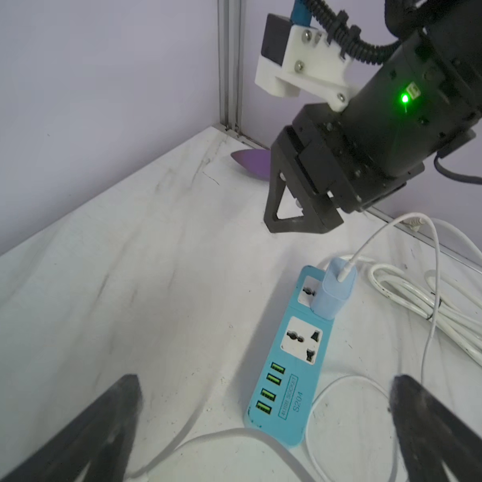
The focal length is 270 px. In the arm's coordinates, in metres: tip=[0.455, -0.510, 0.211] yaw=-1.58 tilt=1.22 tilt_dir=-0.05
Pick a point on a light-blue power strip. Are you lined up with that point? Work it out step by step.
Light-blue power strip: pixel (284, 392)
Where the gripper would land, going straight down: (248, 456)
Offset right in the image ≈ 0.029 m
Offset up in the image ≈ 0.040 m
Image right, in the arm's axes = (cos(yaw), sin(yaw)) = (cos(-1.58), sin(-1.58)) = (-0.009, -1.000)
Image up, in the arm's axes = (-sin(yaw), cos(yaw)) = (1.000, -0.009)
Move = offset right * image right + offset up * image up = 0.029 * (-0.009, -1.000) + 0.040 * (1.000, -0.009) = (0.040, -0.029) m
Target = tip + move = (0.455, -0.510) + (0.040, -0.029) = (0.495, -0.539) m
Distance to move = sqrt(0.040^2 + (-0.029)^2) = 0.049 m
Lined up (within 0.02 m)? 0.049 >= 0.02, so no
